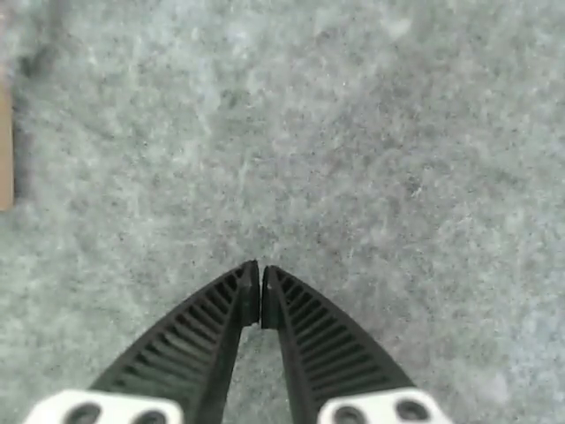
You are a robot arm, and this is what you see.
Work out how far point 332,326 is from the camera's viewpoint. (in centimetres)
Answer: 9.8 cm
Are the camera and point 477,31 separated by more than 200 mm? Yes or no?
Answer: no
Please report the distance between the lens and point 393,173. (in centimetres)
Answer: 14.4 cm
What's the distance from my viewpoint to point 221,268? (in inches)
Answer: 5.3 in
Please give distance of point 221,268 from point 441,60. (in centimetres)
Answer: 10.9 cm
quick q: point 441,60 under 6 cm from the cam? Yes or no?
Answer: no
